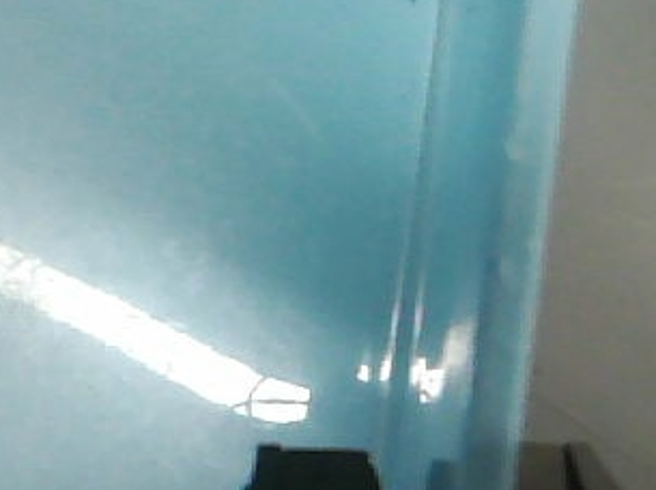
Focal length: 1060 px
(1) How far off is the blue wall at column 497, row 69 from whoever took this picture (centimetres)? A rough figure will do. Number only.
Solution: 15
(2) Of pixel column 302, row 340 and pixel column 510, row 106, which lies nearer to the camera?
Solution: pixel column 510, row 106
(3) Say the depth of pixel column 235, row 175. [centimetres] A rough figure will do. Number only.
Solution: 20
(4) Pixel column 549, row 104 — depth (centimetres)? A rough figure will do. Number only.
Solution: 18
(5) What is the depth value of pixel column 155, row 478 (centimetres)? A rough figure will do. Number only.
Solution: 20
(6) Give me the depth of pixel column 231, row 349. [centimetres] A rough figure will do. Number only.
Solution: 20
